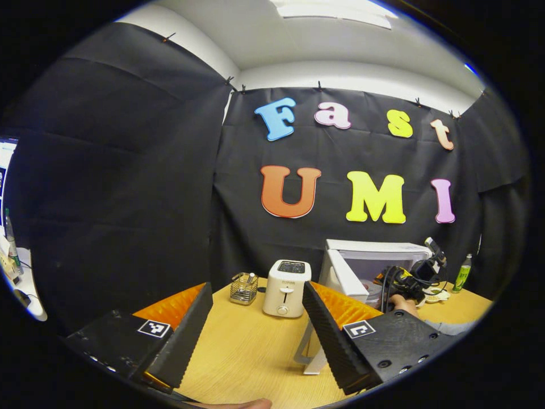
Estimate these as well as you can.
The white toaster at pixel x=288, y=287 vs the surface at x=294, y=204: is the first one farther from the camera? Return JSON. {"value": false}
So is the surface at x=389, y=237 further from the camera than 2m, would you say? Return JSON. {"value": false}
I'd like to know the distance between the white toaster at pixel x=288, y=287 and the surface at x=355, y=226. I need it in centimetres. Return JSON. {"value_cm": 53.7}
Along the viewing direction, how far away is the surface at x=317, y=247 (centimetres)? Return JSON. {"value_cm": 82.1}
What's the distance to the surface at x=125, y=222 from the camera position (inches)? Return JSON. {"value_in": 19.9}
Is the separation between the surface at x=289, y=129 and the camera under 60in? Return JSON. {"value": true}
